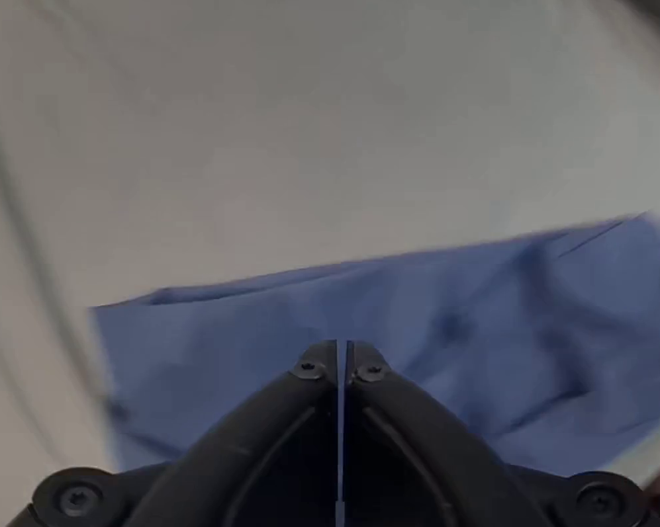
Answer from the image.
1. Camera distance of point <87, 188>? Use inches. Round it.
9 in
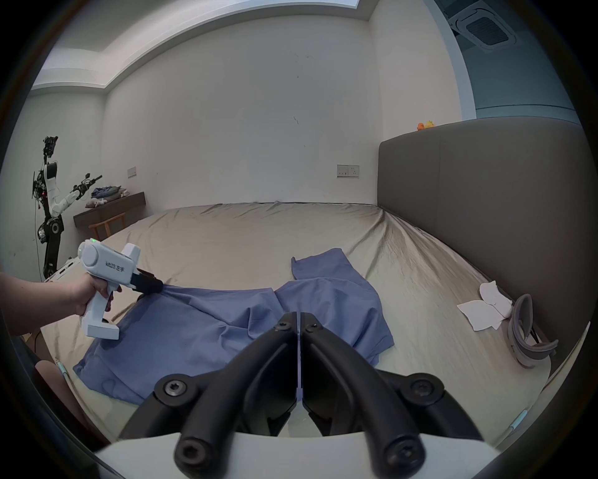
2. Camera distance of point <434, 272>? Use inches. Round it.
16 in
